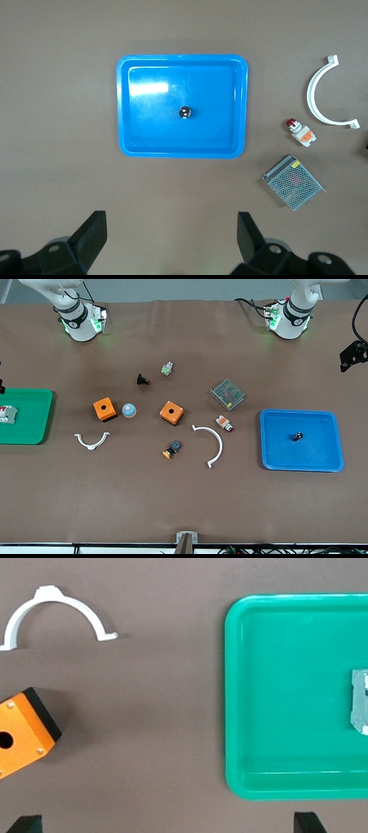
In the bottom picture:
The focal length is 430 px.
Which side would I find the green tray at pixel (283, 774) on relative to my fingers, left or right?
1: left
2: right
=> 2
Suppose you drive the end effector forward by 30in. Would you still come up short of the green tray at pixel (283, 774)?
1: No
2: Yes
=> 1
